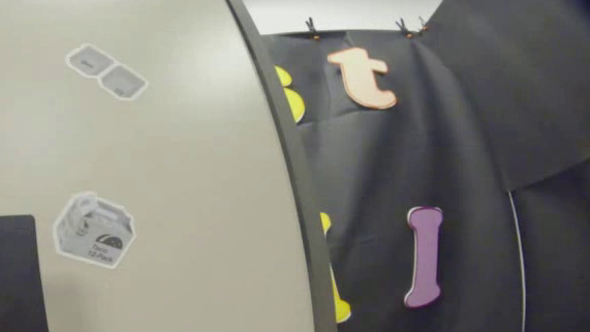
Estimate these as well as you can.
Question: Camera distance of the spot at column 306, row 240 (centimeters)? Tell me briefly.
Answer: About 27.6 cm from the camera.

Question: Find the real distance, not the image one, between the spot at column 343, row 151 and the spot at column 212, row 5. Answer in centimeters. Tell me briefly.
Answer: Straight line: 61.9 cm.

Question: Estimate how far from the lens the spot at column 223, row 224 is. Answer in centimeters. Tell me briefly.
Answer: Around 23.5 cm.

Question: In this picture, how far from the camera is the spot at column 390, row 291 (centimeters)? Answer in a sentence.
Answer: I'd estimate 80.8 cm.

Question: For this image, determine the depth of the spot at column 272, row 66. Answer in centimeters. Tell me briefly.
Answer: Looks like 33.3 cm.

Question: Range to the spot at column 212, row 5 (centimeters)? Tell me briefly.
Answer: Around 34.5 cm.

